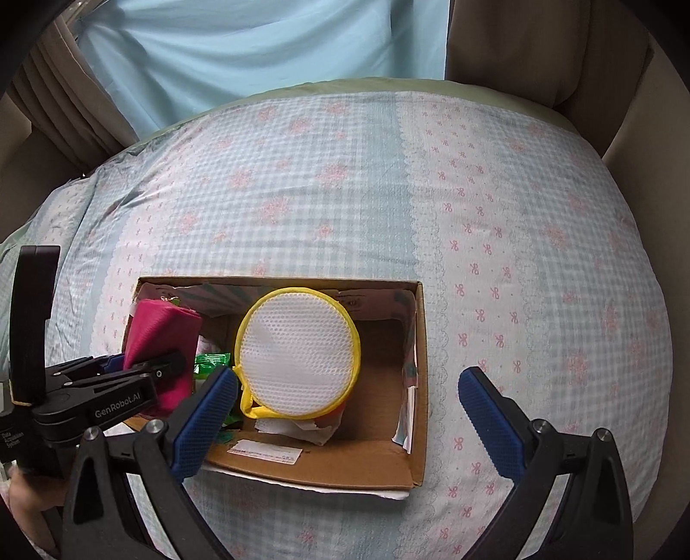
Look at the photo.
Need to know if the surface at <528, 384> is further from the camera than the surface at <210, 147>. Reply YES or NO.
NO

What distance separates the surface at <287, 480> from the camera? Answer in a sentence.
I'd say 16.3 cm.

Tell me how far into the scene the surface at <365, 428> sits, measured from the camera. Tell me briefly.
About 25.2 cm from the camera.

between the surface at <503, 469> and the surface at <313, 203> which is further from camera
Answer in a sentence.
The surface at <313, 203>, it's more distant.

